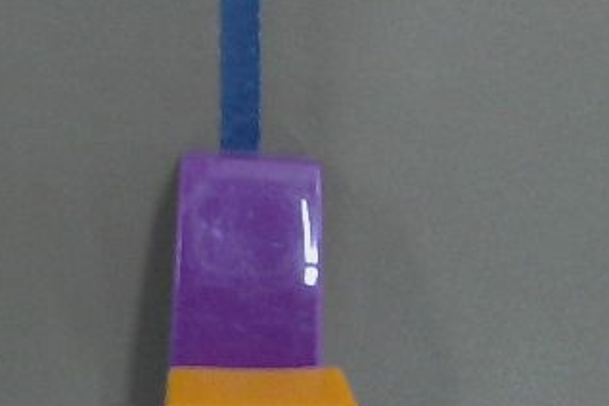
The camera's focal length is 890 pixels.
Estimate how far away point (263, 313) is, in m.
0.188
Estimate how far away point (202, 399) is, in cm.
14.5
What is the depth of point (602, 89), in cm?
21.2
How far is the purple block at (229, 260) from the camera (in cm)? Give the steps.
Physical span ≈ 3.1 cm
Opposite edges: (176, 259), (320, 264)
Span in the image = sqrt((320 - 176)^2 + (264 - 259)^2) = 144 px
Distance from the camera = focal length * physical span / span in the image = 890 * 3.1 / 144 = 19.2 cm
